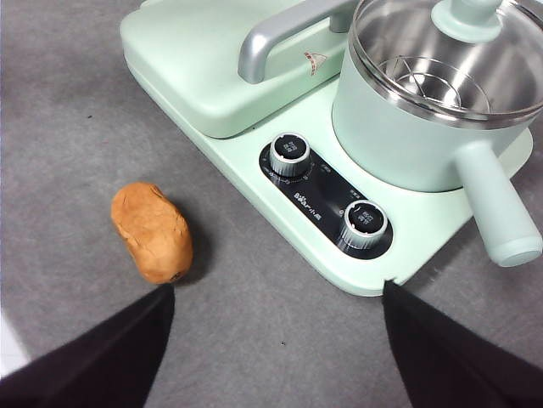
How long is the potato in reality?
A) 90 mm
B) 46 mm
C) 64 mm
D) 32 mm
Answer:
A) 90 mm
